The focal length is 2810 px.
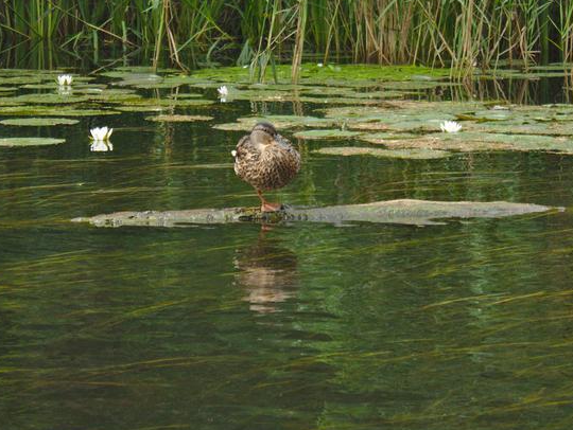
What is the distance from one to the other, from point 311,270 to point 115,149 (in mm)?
5252

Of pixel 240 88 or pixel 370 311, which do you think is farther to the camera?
pixel 240 88

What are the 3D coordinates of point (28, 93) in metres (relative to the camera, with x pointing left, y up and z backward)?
(1.76, 0.83, -19.19)

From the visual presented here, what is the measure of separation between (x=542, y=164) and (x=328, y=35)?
825cm

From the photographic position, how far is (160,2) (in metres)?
21.6

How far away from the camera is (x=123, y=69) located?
22.2 m

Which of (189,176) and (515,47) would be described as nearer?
(189,176)

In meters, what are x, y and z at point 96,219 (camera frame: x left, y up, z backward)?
(0.73, -0.02, -10.85)

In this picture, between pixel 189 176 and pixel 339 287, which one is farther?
pixel 189 176

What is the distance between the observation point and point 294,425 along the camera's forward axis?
637 centimetres

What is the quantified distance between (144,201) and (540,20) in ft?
39.5

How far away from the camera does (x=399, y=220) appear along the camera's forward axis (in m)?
10.9

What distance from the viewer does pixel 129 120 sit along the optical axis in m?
17.1

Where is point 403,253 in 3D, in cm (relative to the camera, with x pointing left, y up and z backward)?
(-41, -14, -992)

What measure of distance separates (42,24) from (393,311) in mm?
16538

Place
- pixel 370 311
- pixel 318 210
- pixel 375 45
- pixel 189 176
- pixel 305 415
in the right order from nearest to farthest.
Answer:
pixel 305 415 → pixel 370 311 → pixel 318 210 → pixel 189 176 → pixel 375 45

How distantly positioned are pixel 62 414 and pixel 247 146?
4706 mm

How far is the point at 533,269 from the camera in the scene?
9272 mm

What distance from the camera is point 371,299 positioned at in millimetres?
8654

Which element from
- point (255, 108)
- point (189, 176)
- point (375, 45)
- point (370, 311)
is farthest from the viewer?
point (375, 45)

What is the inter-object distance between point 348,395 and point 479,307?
66.9 inches

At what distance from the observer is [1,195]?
1203cm

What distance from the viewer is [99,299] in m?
8.67
